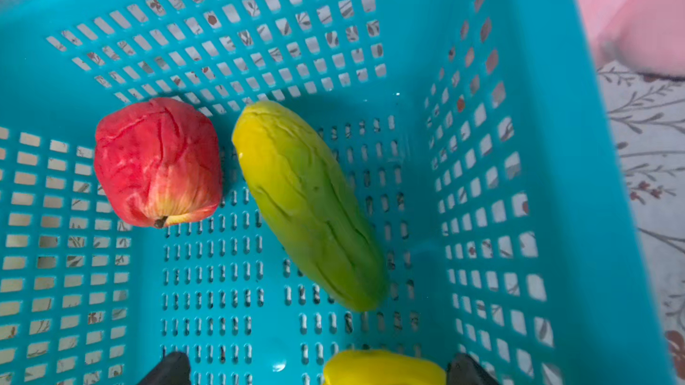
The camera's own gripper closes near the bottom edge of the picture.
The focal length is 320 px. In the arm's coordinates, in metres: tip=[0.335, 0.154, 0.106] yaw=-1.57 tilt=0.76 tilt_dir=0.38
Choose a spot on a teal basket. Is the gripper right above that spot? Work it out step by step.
Teal basket: pixel (403, 24)
Spot straight below the gripper: (369, 324)
Gap right in the image ~ 0.030 m
Gap up in the image ~ 0.134 m
Image right, in the arm's axes = (cos(yaw), sin(yaw)) = (cos(-1.57), sin(-1.57)) = (0.001, -1.000)
Image up, in the arm's axes = (-sin(yaw), cos(yaw)) = (1.000, 0.001)
Move = gap right * image right + gap up * image up = 0.030 * (0.001, -1.000) + 0.134 * (1.000, 0.001) = (0.134, -0.030) m
Target = tip + move = (0.335, 0.154) + (0.134, -0.030) = (0.469, 0.124) m
Distance to move = sqrt(0.134**2 + (-0.030)**2) = 0.137 m
Lined up (within 0.02 m)? 0.137 >= 0.02, so no
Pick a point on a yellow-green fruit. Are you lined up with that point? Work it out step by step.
Yellow-green fruit: pixel (309, 206)
Spot straight below the gripper: (369, 324)
Gap right in the image ~ -0.017 m
Gap up in the image ~ 0.054 m
Image right, in the arm's axes = (cos(yaw), sin(yaw)) = (cos(-1.57), sin(-1.57)) = (0.001, -1.000)
Image up, in the arm's axes = (-sin(yaw), cos(yaw)) = (1.000, 0.001)
Move = gap right * image right + gap up * image up = -0.017 * (0.001, -1.000) + 0.054 * (1.000, 0.001) = (0.054, 0.017) m
Target = tip + move = (0.335, 0.154) + (0.054, 0.017) = (0.389, 0.171) m
Distance to move = sqrt(0.054**2 + 0.017**2) = 0.057 m
Lined up (within 0.02 m)? 0.057 >= 0.02, so no
